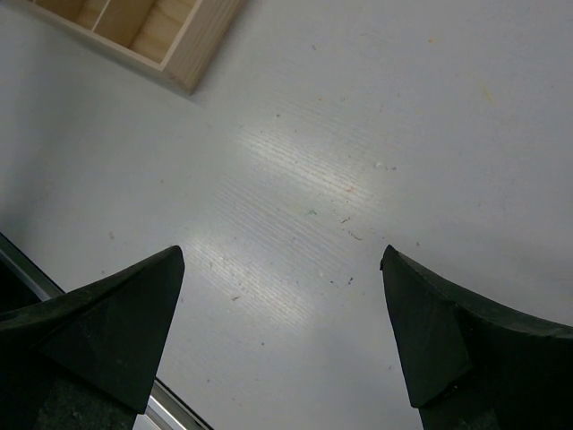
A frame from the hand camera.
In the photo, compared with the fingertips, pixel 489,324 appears lower.
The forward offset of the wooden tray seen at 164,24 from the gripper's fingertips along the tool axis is 13 inches.
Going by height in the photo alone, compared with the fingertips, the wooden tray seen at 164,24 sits higher.
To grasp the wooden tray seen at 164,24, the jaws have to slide left.
